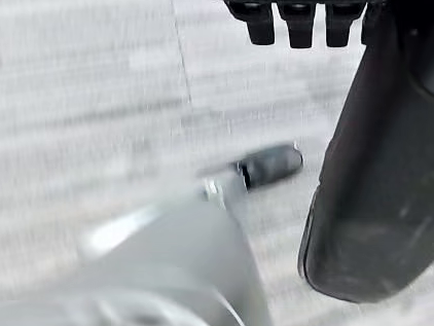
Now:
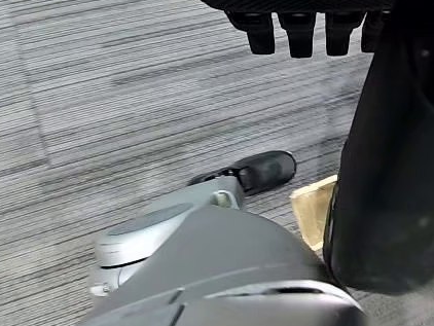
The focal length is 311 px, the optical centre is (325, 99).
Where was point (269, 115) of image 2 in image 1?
hidden
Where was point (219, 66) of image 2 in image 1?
hidden
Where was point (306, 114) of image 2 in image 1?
hidden
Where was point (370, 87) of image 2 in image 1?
on the gripper
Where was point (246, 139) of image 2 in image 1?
hidden
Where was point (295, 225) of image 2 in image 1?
hidden
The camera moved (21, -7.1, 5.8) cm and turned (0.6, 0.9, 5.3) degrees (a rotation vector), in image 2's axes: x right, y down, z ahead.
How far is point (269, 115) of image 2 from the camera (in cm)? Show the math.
Same point in image 1: hidden, so can't triangulate
Depth ≈ 60.0 cm
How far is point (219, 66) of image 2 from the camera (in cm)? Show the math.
Same point in image 1: hidden, so can't triangulate
Depth ≈ 59.5 cm
